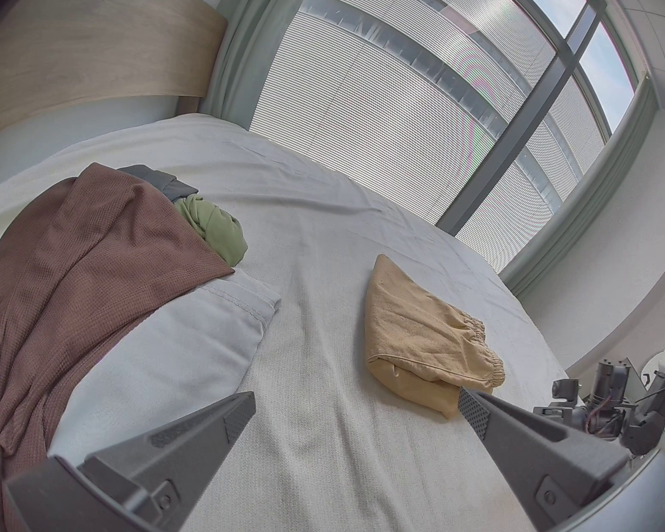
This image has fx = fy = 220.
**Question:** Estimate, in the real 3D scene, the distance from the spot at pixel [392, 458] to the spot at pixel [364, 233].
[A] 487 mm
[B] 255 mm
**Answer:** A

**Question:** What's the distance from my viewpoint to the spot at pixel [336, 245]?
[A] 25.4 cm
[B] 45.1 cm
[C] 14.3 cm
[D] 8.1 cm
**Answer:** B

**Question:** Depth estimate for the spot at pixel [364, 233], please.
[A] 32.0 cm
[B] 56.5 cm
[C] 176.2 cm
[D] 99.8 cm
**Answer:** B

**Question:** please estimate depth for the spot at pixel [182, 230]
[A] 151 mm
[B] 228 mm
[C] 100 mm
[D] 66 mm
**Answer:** B

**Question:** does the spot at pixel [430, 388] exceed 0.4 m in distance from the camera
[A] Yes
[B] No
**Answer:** B

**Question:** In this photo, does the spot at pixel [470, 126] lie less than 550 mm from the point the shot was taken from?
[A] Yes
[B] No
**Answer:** B

